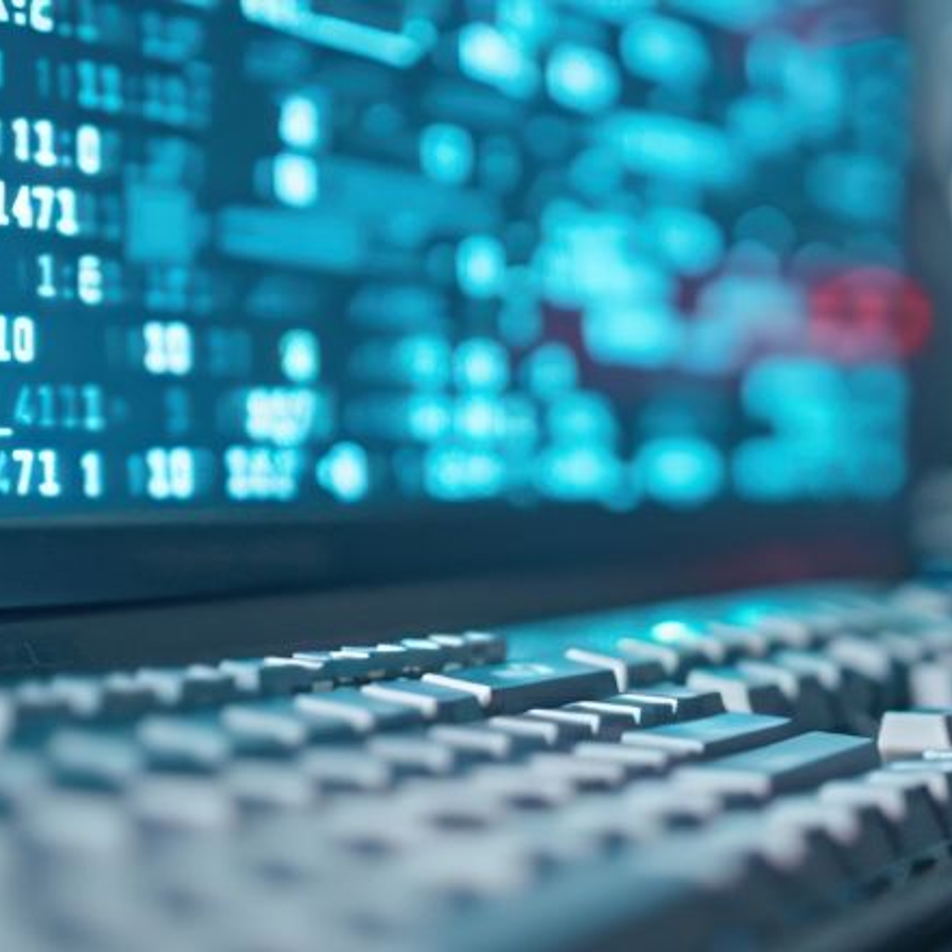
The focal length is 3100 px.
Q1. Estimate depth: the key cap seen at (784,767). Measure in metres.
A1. 0.320m

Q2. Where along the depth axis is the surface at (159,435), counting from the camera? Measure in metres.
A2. 0.394m

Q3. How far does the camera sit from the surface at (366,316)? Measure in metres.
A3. 0.436m

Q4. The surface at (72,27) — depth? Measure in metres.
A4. 0.376m

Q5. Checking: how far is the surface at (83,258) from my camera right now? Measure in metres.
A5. 0.378m

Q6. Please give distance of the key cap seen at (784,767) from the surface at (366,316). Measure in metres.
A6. 0.139m

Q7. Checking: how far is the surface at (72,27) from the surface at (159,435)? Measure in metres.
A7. 0.053m

